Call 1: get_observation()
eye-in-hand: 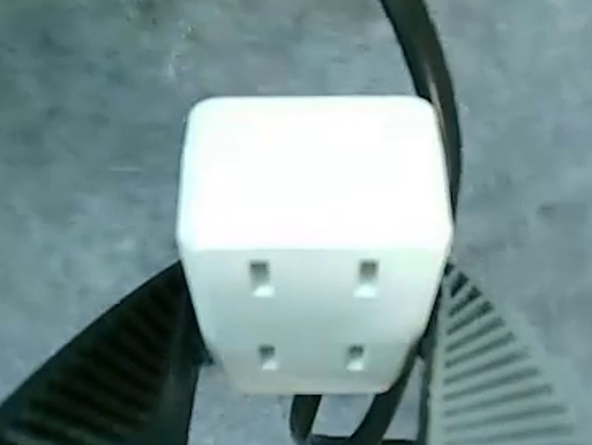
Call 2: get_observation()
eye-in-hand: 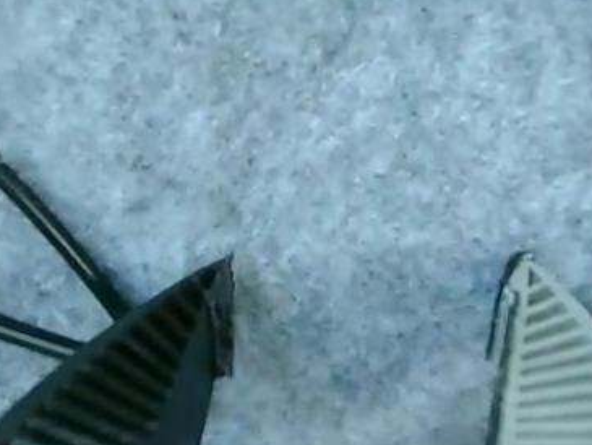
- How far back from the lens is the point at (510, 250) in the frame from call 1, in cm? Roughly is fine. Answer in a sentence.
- The camera is separated from the point at (510, 250) in the frame from call 1 by 18 cm.
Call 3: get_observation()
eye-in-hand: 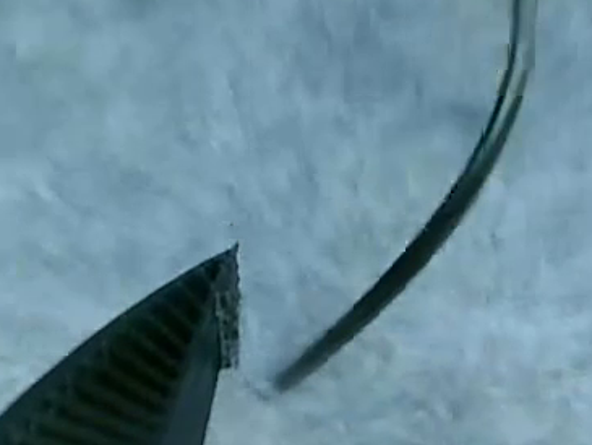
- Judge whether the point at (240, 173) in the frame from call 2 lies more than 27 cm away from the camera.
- No.
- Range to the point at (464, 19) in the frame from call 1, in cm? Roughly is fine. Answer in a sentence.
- The distance from the camera to the point at (464, 19) in the frame from call 1 comes out to 16 cm.
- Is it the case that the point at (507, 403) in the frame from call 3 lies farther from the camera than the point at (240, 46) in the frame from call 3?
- Yes.
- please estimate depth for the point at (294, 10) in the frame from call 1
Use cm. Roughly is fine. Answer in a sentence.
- The point at (294, 10) in the frame from call 1 has a depth from the camera of 16 cm.
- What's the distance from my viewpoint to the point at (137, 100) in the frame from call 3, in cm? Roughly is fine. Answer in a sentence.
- In camera coordinates, the point at (137, 100) in the frame from call 3 has a depth of 14 cm.
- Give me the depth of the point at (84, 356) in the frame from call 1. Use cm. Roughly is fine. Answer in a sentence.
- The estimated depth of the point at (84, 356) in the frame from call 1 from the camera is 10 cm.
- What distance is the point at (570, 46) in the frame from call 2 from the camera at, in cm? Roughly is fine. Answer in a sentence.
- The range from the camera to the point at (570, 46) in the frame from call 2 is 10 cm.
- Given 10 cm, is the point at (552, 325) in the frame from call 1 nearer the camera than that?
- No.
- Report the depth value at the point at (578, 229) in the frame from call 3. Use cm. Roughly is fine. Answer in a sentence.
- The camera is separated from the point at (578, 229) in the frame from call 3 by 15 cm.
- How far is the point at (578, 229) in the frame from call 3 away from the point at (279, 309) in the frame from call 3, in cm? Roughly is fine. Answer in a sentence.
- Measured in 3D, the distance from the point at (578, 229) in the frame from call 3 to the point at (279, 309) in the frame from call 3 is 6 cm.
